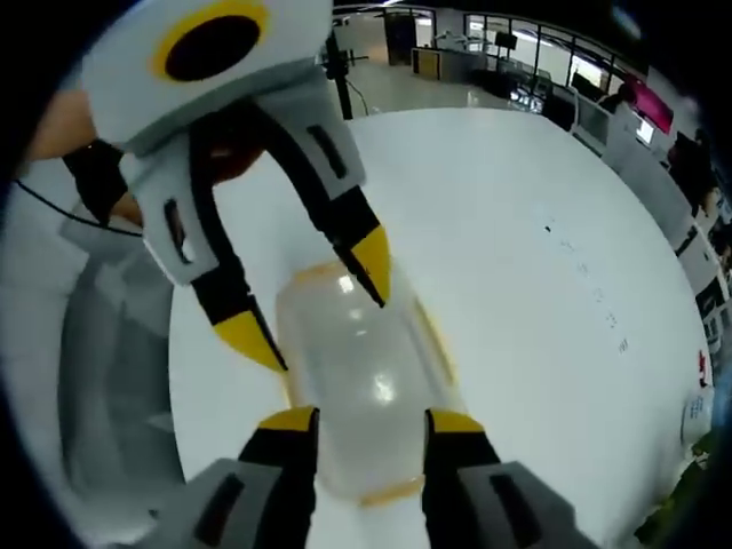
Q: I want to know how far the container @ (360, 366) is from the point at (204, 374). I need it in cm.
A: 19.4 cm
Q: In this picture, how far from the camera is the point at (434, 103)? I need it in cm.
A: 218.4 cm
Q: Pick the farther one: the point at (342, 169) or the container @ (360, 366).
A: The container @ (360, 366)
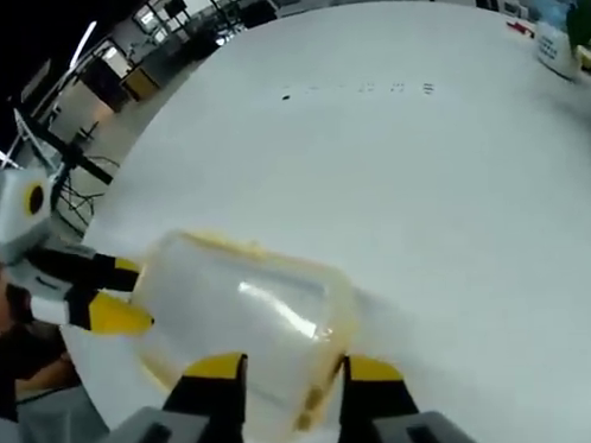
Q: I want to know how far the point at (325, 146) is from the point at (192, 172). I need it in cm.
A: 21.0 cm
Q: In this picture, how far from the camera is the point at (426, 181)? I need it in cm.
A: 21.0 cm
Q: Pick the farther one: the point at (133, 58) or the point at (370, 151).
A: The point at (133, 58)
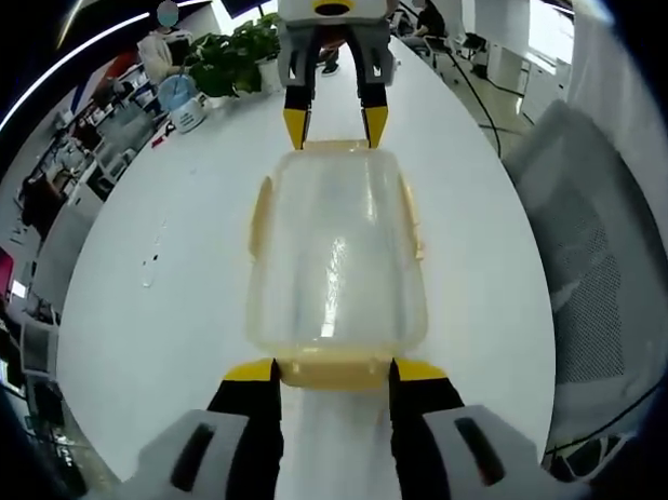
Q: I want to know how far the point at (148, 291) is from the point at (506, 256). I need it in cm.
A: 52.0 cm
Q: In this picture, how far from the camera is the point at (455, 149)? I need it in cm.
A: 32.1 cm
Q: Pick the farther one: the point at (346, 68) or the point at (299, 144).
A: The point at (346, 68)
